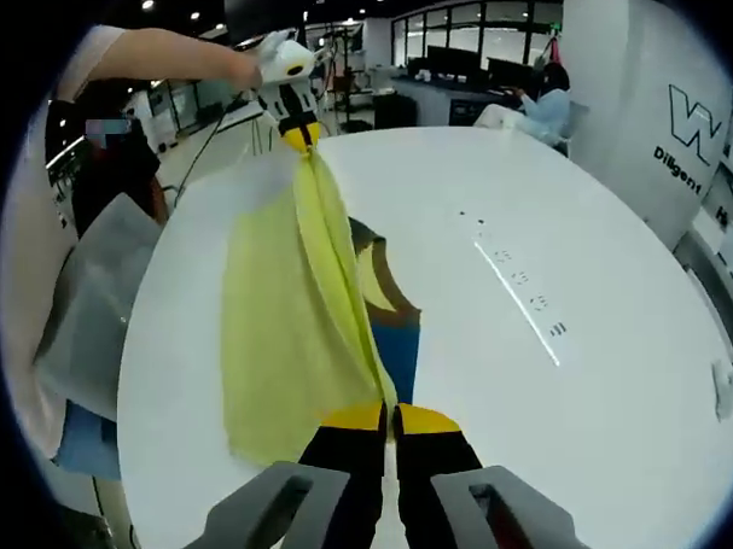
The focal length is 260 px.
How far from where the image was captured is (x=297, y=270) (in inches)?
12.00

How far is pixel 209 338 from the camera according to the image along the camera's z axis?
10.28 inches

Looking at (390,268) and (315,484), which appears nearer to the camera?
(315,484)

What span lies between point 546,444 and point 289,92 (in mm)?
537

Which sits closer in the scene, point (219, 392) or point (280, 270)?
point (219, 392)

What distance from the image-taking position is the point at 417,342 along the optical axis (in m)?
0.24

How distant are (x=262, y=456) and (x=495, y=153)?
75.5 cm

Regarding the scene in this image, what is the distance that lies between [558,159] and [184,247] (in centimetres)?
100.7

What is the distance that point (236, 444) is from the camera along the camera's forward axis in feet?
0.59

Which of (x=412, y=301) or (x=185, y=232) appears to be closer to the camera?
(x=412, y=301)

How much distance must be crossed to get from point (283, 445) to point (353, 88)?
196.24 inches

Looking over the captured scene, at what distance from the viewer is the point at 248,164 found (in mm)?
607

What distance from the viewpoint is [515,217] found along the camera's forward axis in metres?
0.37

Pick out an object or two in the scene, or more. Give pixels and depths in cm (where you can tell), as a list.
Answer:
- grey chair (88, 310)
- template (390, 310): 26.6 cm
- seated person (548, 111): 121.2 cm

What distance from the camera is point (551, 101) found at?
115.9 centimetres

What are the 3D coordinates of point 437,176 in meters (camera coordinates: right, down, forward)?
(0.137, -0.194, 0.465)

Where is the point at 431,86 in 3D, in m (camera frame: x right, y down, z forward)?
(0.533, -1.680, 1.763)

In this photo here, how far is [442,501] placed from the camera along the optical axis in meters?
0.04
